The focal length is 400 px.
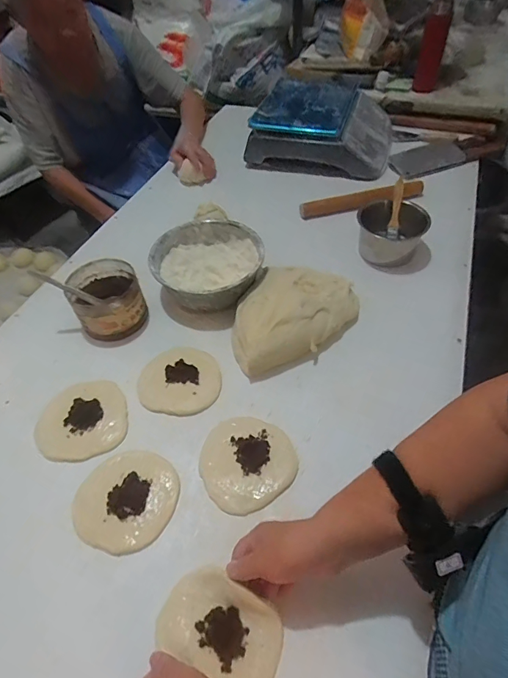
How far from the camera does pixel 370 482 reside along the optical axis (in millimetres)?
373

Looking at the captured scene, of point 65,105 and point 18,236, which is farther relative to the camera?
point 18,236

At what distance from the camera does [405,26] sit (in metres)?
1.294

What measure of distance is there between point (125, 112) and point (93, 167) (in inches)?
7.73

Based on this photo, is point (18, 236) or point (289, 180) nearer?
point (289, 180)

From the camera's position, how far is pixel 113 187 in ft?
4.275

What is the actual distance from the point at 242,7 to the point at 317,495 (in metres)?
1.882

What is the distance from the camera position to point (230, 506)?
0.517 m

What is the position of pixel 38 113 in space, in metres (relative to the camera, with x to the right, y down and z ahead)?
(-0.616, -0.643, 1.140)

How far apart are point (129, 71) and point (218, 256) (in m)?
0.799

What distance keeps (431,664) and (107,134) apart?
1420mm

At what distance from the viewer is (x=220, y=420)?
60.4 centimetres

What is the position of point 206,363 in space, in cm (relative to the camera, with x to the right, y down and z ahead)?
(-7.9, 4.0, 65.9)

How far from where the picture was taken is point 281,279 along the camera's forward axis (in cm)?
72.3

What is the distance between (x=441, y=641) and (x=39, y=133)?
1.430 meters

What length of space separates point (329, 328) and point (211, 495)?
1.035 ft

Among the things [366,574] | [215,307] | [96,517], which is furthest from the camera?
[215,307]

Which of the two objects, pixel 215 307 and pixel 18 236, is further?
pixel 18 236

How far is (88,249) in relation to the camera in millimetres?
930

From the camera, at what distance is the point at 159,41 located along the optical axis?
1.820 meters

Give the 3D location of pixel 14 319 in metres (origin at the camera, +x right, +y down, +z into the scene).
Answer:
(-0.453, -0.037, 0.759)

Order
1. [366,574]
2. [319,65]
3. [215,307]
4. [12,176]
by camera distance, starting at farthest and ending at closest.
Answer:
[12,176] → [319,65] → [215,307] → [366,574]

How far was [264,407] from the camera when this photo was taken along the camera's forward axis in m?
0.614
